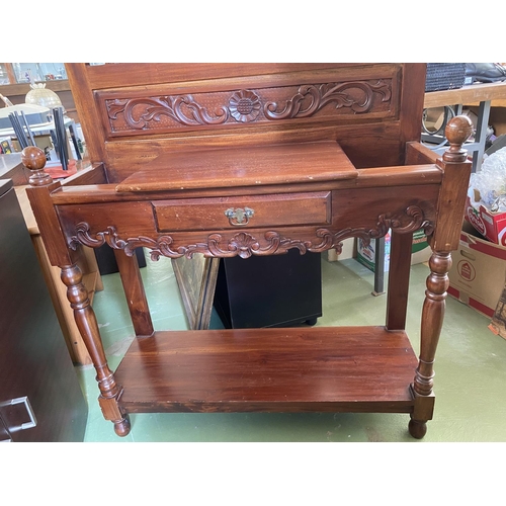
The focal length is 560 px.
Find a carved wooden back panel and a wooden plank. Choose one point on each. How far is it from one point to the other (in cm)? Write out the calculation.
Carved wooden back panel: at (246, 109), depth: about 148.9 cm
Wooden plank: at (269, 369), depth: about 161.6 cm
Offset across the image: about 72.4 cm
Depth offset = 161.6 - 148.9 = 12.7 cm
Distance = sqrt(offset across the image^2 + depth offset^2) = sqrt(72.4^2 + 12.7^2) = 73.5 cm
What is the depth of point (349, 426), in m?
1.598
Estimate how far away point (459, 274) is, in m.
2.069
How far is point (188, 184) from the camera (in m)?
1.250
